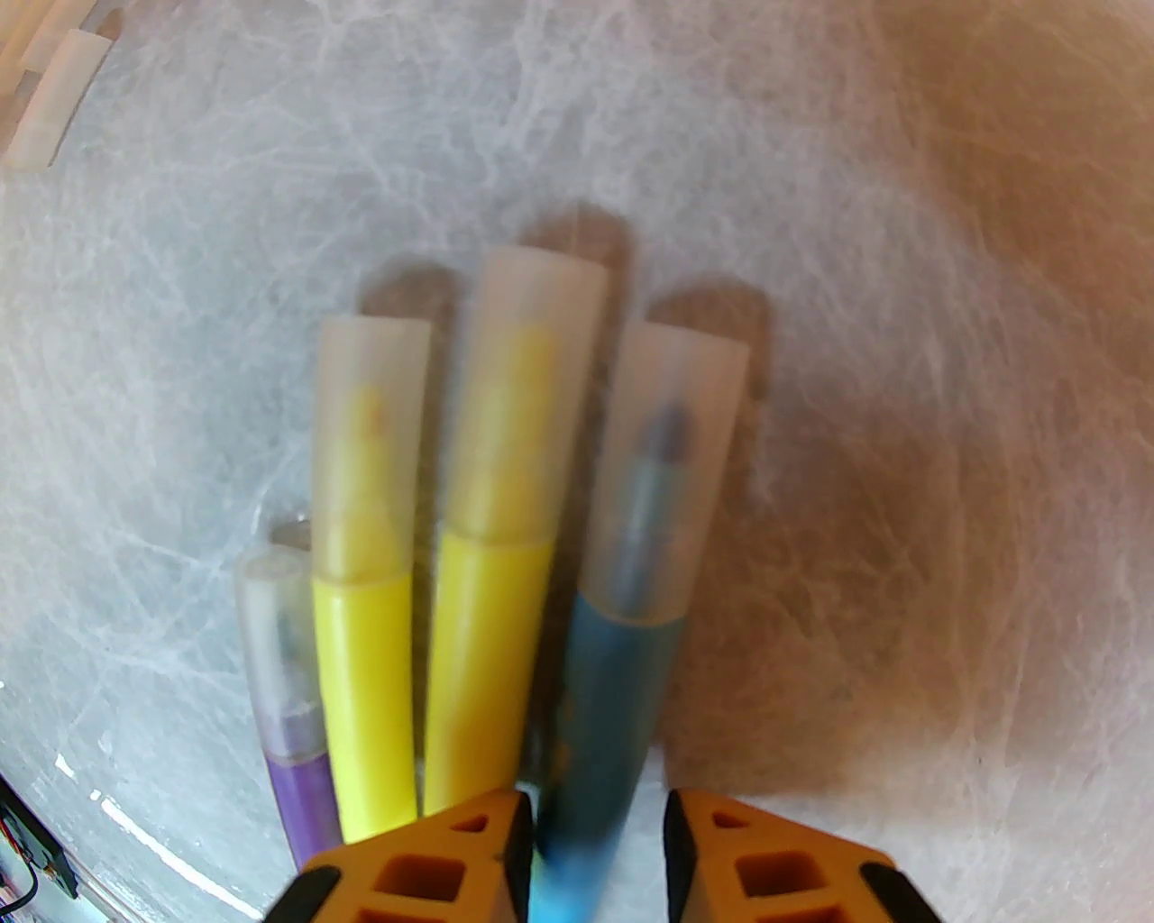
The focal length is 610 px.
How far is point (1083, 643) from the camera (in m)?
0.081
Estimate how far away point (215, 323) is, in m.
0.083
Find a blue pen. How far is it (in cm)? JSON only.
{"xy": [679, 379], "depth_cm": 7.1}
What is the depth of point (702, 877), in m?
0.064
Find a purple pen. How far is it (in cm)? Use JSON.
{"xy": [274, 578], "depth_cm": 8.3}
